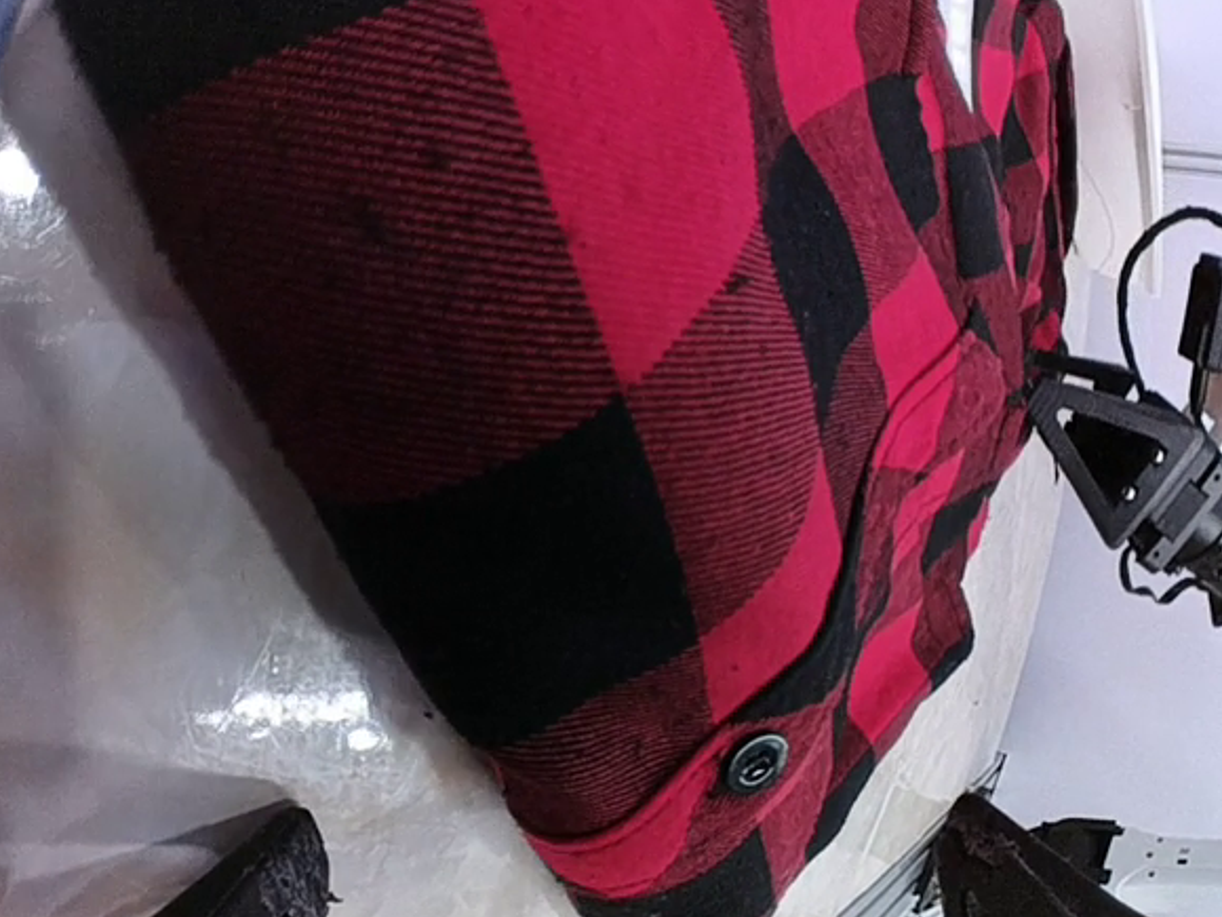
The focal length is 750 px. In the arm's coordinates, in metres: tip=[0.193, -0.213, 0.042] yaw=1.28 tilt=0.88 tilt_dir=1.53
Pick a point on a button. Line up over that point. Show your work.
Button: at (753, 766)
Going straight down, the gripper lands at: (589, 828)
Error right in the picture ≈ 0.026 m
Error up in the picture ≈ 0.001 m
Picture right, in the arm's axes = (cos(yaw), sin(yaw)) = (cos(1.28), sin(1.28)) = (0.287, 0.958)
Picture up, in the arm's axes = (-sin(yaw), cos(yaw)) = (-0.958, 0.287)
Move = error right × picture right + error up × picture up = 0.026 × (0.287, 0.958) + 0.001 × (-0.958, 0.287) = (0.007, 0.025) m
Target = tip + move = (0.193, -0.213) + (0.007, 0.025) = (0.200, -0.188) m
Length of the move = √(0.007² + 0.025²) = 0.026 m
Lined up before the move (within 0.02 m)? 0.026 ≥ 0.02, so no
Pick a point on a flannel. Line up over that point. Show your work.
Flannel: at (626, 300)
Going straight down, the gripper lands at: (589, 828)
Error right in the picture ≈ -0.004 m
Error up in the picture ≈ 0.073 m
Picture right, in the arm's axes = (cos(yaw), sin(yaw)) = (cos(1.28), sin(1.28)) = (0.287, 0.958)
Picture up, in the arm's axes = (-sin(yaw), cos(yaw)) = (-0.958, 0.287)
Move = error right × picture right + error up × picture up = -0.004 × (0.287, 0.958) + 0.073 × (-0.958, 0.287) = (-0.071, 0.017) m
Target = tip + move = (0.193, -0.213) + (-0.071, 0.017) = (0.122, -0.196) m
Length of the move = √((-0.071)² + 0.017²) = 0.073 m
Lined up before the move (within 0.02 m)? 0.073 ≥ 0.02, so no
